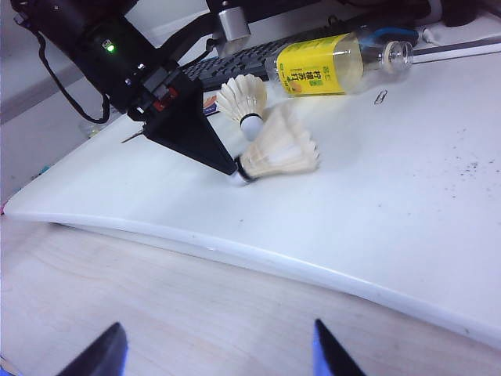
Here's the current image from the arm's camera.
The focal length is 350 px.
### Tell me the sideways offset of the bottle at column 329, row 67 relative to the end effector. Answer in cm. A rough figure will do.
Something like 8 cm right.

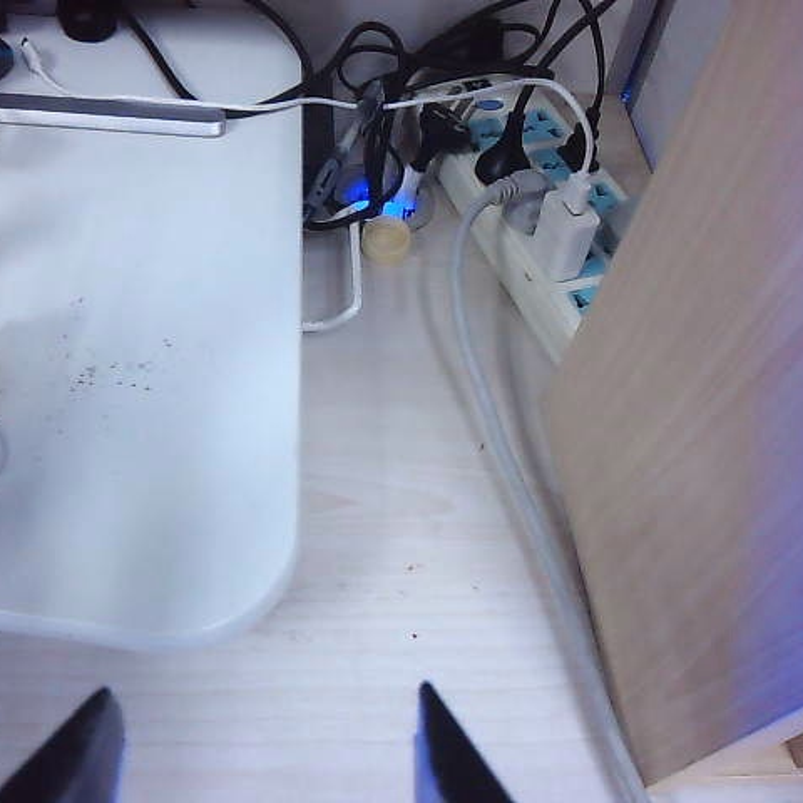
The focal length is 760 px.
### Tell me the sideways offset of the power strip at column 527, row 285 relative to the end effector. Answer in cm. A rough figure will do.
Something like 11 cm right.

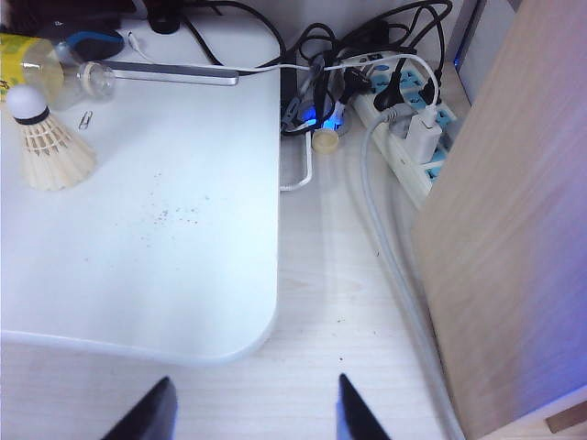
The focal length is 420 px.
### Tell me the sideways offset of the standing shuttlecock at column 45, row 141 relative to the end effector. Answer in cm. A rough figure will do.
Something like 19 cm left.

